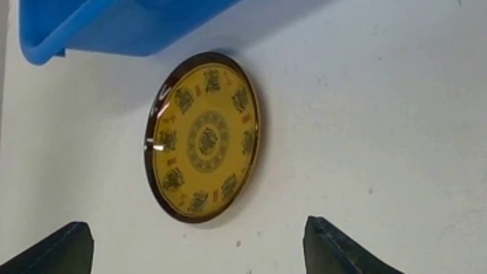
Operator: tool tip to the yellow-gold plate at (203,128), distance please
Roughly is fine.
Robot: The fingertips are 34 cm from the yellow-gold plate at (203,128).
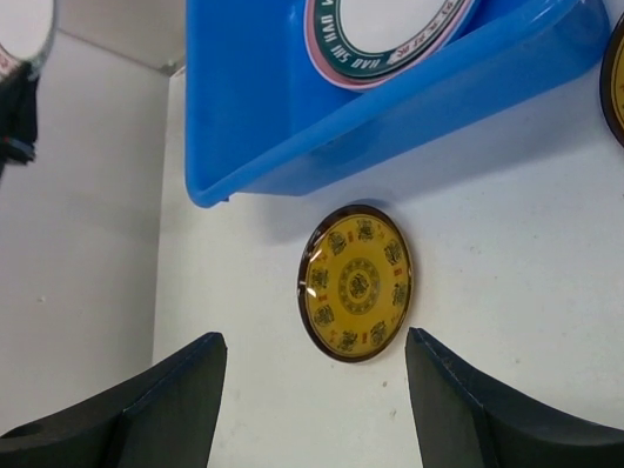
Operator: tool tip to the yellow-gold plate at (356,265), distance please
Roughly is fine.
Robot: The fingertips are 31 cm from the yellow-gold plate at (356,265).
